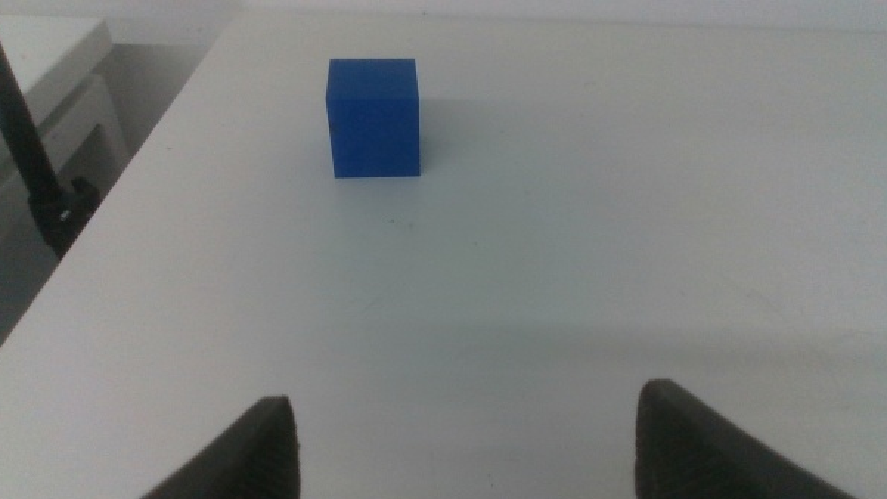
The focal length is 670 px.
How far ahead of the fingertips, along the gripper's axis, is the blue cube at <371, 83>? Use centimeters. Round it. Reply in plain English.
Along the tool axis, the blue cube at <371, 83> sits beyond the tool tip by 29 centimeters.
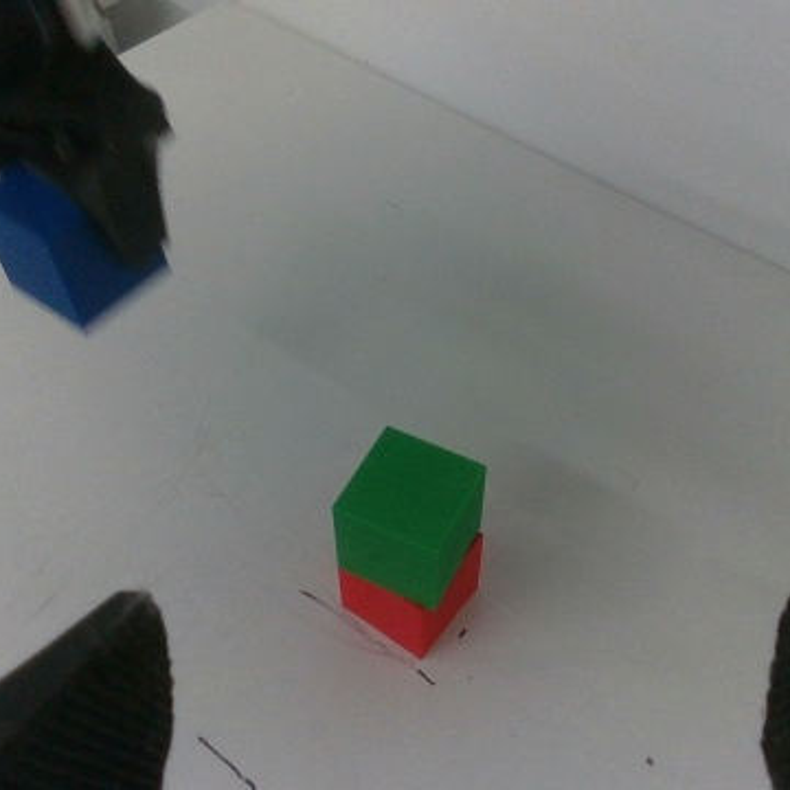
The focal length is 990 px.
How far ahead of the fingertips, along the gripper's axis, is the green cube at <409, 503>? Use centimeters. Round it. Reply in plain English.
Along the tool axis, the green cube at <409, 503> sits beyond the tool tip by 28 centimeters.
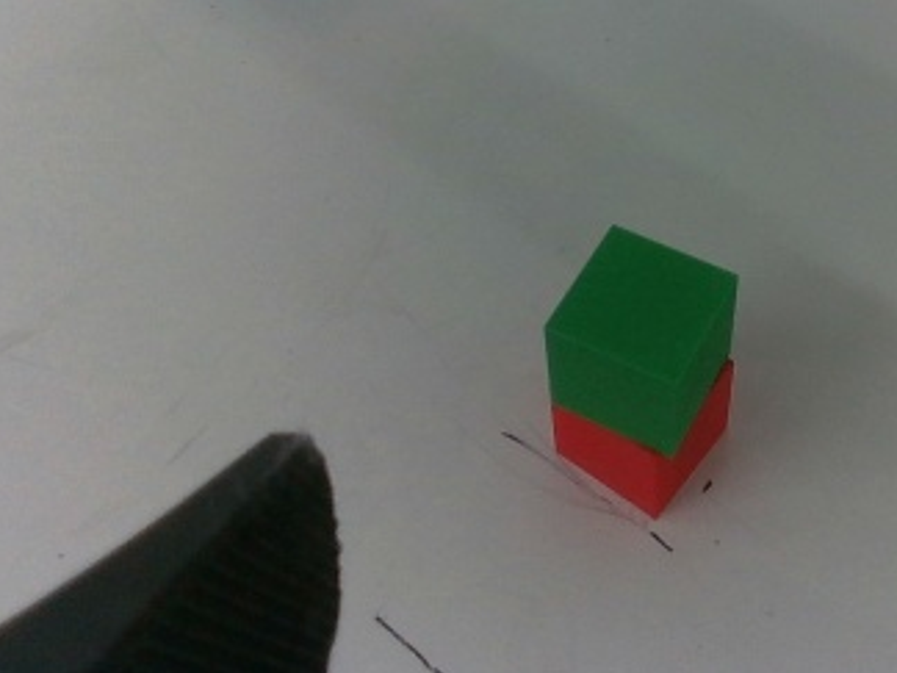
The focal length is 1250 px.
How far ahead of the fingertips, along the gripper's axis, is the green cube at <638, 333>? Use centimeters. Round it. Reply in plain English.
Along the tool axis, the green cube at <638, 333> sits beyond the tool tip by 27 centimeters.
